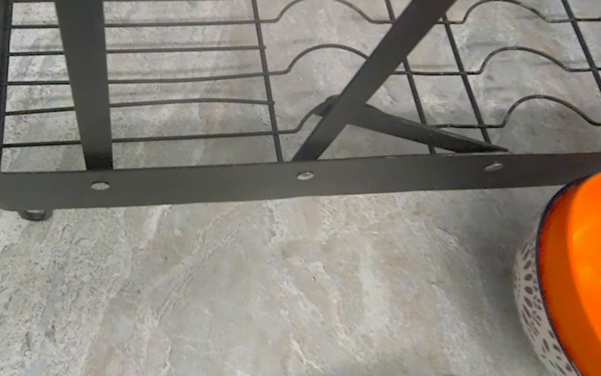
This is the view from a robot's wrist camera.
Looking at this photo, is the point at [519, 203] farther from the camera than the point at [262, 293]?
Yes
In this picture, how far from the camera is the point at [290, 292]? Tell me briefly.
It's roughly 28.3 cm from the lens.
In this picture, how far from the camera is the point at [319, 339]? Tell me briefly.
About 28.2 cm from the camera.
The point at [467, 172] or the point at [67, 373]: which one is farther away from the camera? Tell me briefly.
My answer is the point at [467, 172].
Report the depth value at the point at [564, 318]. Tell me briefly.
I'd estimate 25.3 cm.
